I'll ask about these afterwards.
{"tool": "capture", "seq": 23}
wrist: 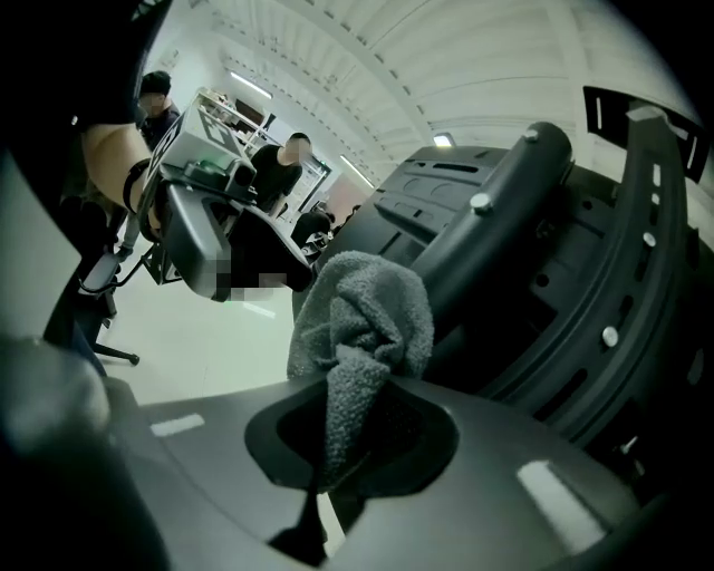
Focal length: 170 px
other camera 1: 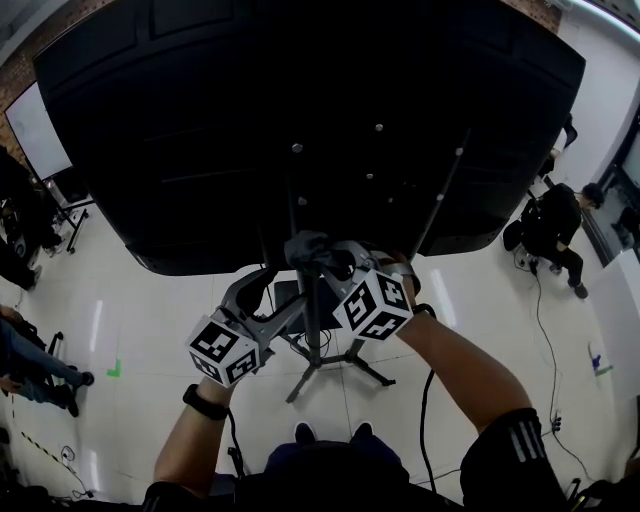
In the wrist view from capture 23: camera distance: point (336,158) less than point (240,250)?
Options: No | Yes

No

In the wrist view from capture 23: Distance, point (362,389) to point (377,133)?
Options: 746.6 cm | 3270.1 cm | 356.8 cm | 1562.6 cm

356.8 cm

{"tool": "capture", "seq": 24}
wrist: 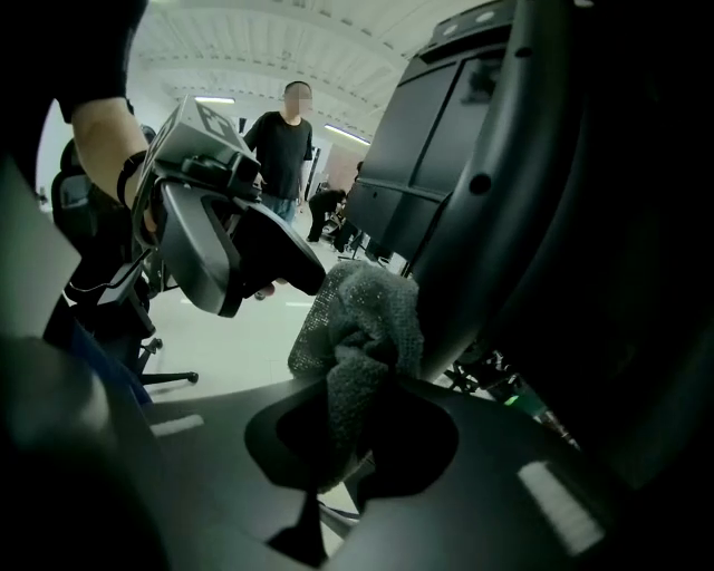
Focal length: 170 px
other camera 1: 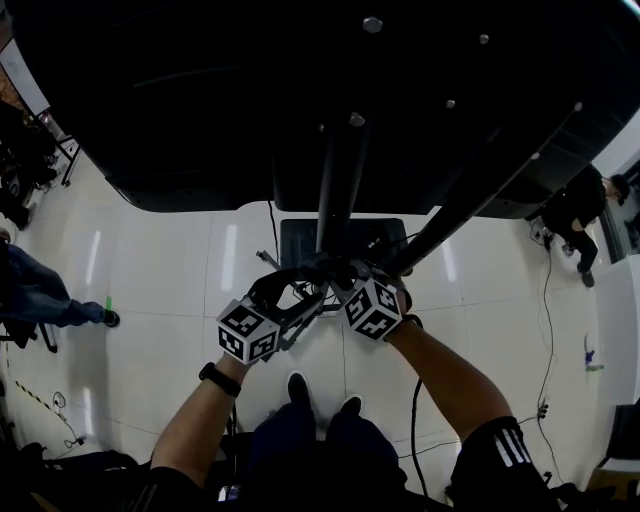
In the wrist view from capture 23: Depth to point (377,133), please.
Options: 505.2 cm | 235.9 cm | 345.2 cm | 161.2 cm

235.9 cm

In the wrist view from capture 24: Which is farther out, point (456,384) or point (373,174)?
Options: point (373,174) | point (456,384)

point (456,384)

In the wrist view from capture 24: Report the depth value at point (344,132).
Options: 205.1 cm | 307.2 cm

307.2 cm

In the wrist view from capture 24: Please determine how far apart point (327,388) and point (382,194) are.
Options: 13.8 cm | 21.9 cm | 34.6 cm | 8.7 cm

34.6 cm

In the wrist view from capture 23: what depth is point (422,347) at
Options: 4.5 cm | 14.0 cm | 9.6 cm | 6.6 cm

9.6 cm

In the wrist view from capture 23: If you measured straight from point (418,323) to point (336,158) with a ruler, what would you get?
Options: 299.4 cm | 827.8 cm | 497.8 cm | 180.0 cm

497.8 cm

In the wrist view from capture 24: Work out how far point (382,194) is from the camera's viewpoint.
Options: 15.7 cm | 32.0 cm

32.0 cm

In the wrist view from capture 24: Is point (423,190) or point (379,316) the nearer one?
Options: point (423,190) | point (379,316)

point (379,316)

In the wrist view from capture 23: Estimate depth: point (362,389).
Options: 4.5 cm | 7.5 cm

7.5 cm

